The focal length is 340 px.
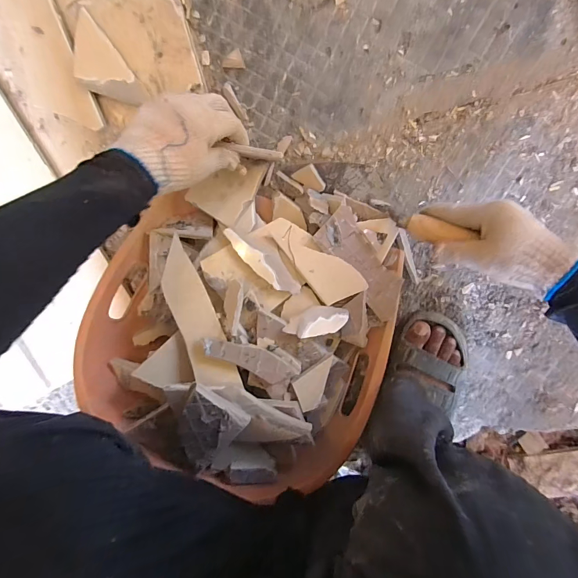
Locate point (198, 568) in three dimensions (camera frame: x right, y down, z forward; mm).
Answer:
(-82, 260, 350)

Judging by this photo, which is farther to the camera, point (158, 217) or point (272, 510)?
point (158, 217)

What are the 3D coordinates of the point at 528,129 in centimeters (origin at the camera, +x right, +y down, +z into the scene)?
(32.6, -21.7, 41.5)

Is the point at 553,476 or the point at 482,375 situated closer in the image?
the point at 482,375

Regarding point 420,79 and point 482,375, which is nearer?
point 420,79

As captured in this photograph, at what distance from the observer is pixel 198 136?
14.04 inches

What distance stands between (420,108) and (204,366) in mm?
444

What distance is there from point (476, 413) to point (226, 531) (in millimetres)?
399

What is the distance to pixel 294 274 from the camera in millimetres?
455

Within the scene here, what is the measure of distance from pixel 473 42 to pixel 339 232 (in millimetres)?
308

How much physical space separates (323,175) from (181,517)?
42.3cm

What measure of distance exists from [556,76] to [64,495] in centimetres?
68.0

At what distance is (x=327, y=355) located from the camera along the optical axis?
1.401 ft

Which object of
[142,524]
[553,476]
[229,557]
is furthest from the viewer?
[553,476]

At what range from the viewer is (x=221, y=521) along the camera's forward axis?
1.229ft

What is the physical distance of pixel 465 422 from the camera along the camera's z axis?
1.774 feet

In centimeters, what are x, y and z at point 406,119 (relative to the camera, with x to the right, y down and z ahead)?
(16.7, -24.0, 44.3)

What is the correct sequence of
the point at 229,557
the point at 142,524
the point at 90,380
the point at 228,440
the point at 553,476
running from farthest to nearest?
the point at 553,476 > the point at 90,380 > the point at 228,440 > the point at 229,557 > the point at 142,524

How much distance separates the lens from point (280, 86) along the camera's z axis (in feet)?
1.525

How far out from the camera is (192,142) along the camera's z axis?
0.357 m

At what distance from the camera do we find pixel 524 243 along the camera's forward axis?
32.3 cm

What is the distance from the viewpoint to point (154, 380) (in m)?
0.433

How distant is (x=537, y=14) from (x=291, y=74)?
325 millimetres
